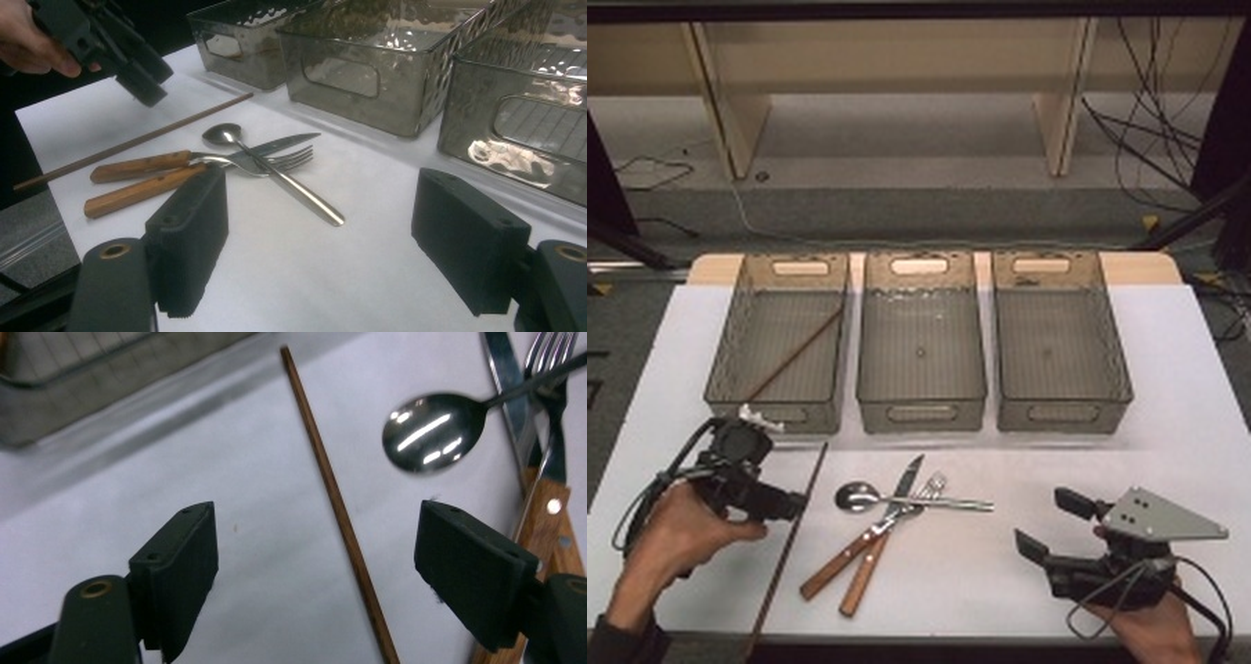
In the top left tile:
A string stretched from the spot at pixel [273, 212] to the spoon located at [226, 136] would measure 115 millimetres.
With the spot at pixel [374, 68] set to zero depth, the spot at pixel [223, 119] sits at 94 millimetres.
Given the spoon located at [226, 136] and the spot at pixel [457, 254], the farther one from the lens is the spoon located at [226, 136].
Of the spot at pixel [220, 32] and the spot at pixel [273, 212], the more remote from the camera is the spot at pixel [220, 32].
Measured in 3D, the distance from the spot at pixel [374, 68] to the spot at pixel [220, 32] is 212 millimetres.
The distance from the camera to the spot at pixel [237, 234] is 205 millimetres.
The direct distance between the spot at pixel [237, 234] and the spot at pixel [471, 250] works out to 156 millimetres.
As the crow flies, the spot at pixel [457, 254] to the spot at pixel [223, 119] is 286 millimetres.
